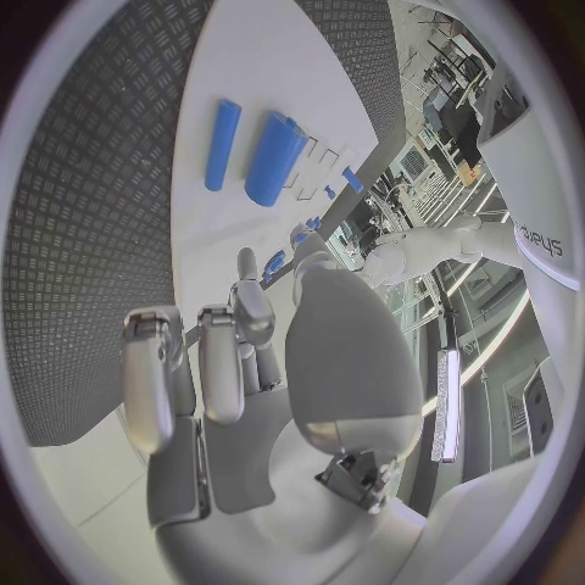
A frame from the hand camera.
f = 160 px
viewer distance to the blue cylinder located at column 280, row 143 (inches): 4
